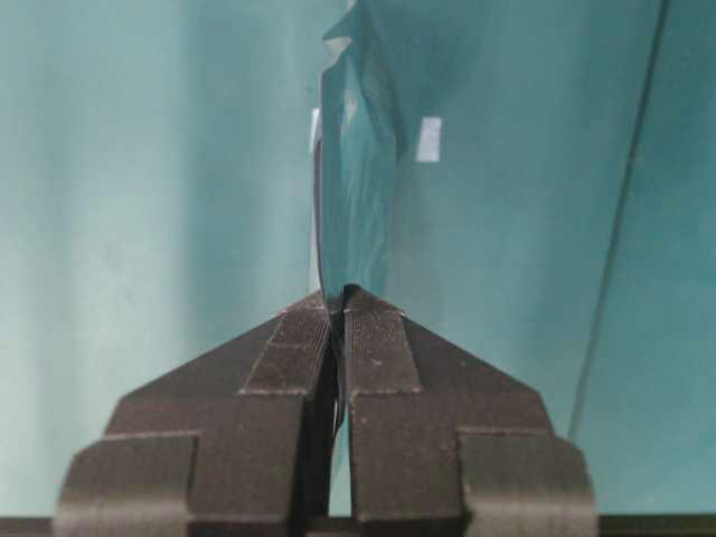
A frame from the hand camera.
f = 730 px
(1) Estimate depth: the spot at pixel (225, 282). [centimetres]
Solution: 31.7 centimetres
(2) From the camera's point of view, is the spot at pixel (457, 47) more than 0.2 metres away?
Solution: yes
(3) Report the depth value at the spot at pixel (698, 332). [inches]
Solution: 13.6 inches
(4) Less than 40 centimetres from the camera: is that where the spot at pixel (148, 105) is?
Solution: yes
